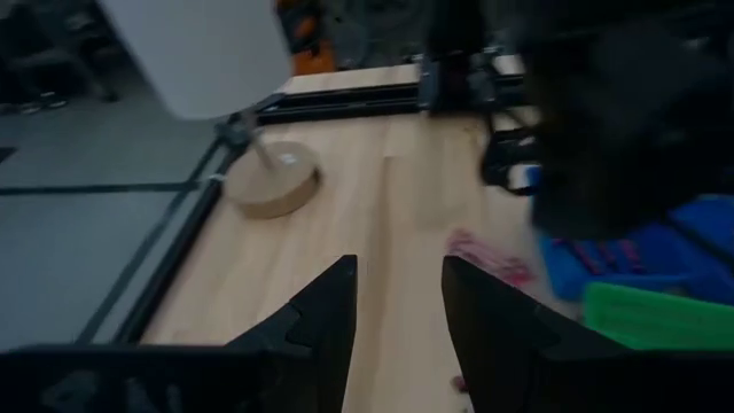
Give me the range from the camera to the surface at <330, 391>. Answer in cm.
6.7 centimeters.
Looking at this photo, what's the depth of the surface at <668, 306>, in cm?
Approximately 30.1 centimeters.
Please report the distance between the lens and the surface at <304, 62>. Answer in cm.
207.2 centimeters, roughly.
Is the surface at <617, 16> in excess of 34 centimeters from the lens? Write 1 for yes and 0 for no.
0
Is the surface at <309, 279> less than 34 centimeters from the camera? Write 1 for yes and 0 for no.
0
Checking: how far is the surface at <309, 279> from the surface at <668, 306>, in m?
Estimated: 0.344 meters.
